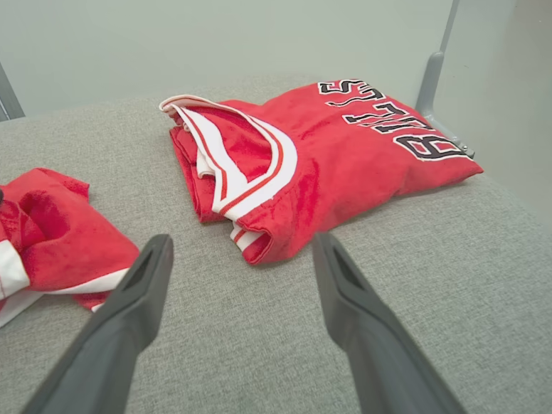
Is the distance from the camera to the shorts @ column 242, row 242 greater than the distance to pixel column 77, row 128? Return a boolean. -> false
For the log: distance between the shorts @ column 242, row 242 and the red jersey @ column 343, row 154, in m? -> 0.096 m
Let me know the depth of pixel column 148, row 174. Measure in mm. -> 270 mm
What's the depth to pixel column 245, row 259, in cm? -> 20.6 cm
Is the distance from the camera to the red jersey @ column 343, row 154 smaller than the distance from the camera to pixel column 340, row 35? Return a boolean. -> true
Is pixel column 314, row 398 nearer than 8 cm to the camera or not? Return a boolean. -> false
